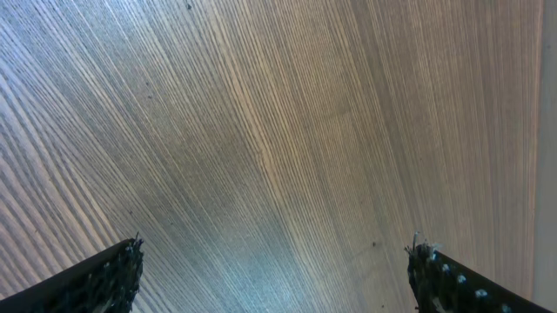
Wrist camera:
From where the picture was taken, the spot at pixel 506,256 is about 447 mm away.
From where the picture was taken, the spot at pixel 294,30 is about 226 mm away.
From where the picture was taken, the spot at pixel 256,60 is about 221 mm away.
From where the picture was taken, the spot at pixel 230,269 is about 261 mm away.
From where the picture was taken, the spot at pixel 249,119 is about 231 mm away.
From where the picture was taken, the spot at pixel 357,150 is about 281 mm away.
